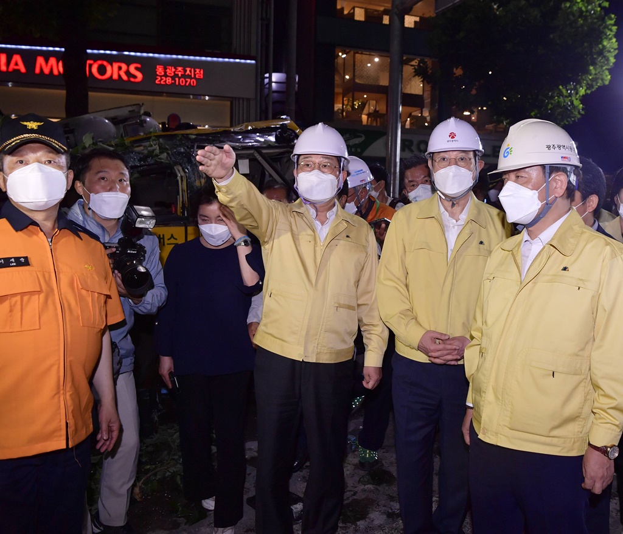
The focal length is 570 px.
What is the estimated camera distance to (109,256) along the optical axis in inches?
129

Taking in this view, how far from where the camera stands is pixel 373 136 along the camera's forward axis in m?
22.1

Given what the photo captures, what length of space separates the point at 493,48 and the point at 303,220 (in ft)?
54.3

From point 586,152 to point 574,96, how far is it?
24.9ft

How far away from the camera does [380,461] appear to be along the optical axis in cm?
482

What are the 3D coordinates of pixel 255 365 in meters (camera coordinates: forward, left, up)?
(3.45, 0.34, -0.60)

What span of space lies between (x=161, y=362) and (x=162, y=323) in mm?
266

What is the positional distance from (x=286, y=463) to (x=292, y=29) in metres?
18.6

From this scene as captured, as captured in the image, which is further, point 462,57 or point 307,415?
point 462,57

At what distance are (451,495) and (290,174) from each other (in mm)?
5263

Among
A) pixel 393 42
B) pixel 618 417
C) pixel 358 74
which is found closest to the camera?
pixel 618 417

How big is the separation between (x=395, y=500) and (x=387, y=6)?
21.8 metres

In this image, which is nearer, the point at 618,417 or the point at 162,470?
the point at 618,417

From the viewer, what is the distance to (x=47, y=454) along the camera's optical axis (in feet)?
7.95

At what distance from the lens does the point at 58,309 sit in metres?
2.44

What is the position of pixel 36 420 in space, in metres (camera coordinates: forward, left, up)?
(2.37, 1.15, -0.64)

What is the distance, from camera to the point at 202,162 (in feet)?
9.13

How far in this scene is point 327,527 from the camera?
348 centimetres

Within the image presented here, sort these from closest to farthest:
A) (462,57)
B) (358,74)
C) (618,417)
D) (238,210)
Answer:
1. (618,417)
2. (238,210)
3. (462,57)
4. (358,74)

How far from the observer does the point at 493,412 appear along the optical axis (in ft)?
8.34

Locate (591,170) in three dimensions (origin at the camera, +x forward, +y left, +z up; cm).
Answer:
(371, -183, 63)

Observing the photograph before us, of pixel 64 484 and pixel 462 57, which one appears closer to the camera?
pixel 64 484

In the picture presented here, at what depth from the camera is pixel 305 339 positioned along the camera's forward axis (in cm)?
326
